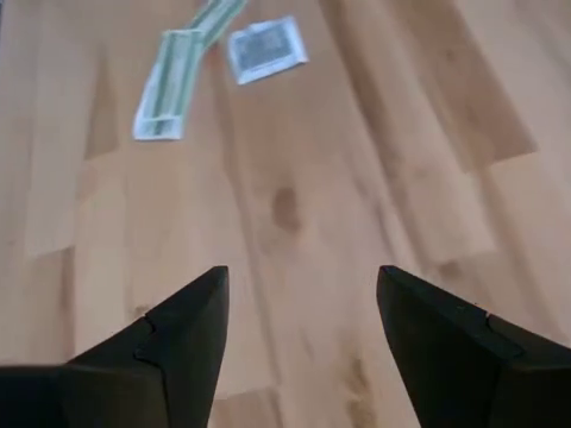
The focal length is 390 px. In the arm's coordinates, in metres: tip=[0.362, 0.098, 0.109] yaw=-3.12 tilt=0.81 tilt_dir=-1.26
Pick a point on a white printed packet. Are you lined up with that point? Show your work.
White printed packet: at (267, 48)
Spot straight below the gripper: (353, 327)
Gap right in the picture ≈ -0.047 m
Gap up in the picture ≈ 0.210 m
Picture right, in the arm's axes = (cos(yaw), sin(yaw)) = (cos(-3.12), sin(-3.12)) = (-1.000, -0.022)
Picture up, in the arm's axes = (-sin(yaw), cos(yaw)) = (0.022, -1.000)
Move = gap right × picture right + gap up × picture up = -0.047 × (-1.000, -0.022) + 0.210 × (0.022, -1.000) = (0.052, -0.209) m
Goal = tip + move = (0.362, 0.098) + (0.052, -0.209) = (0.414, -0.111) m
Distance to move = √(0.052² + (-0.209)²) = 0.215 m
Lined up (within 0.02 m)? 0.215 ≥ 0.02, so no
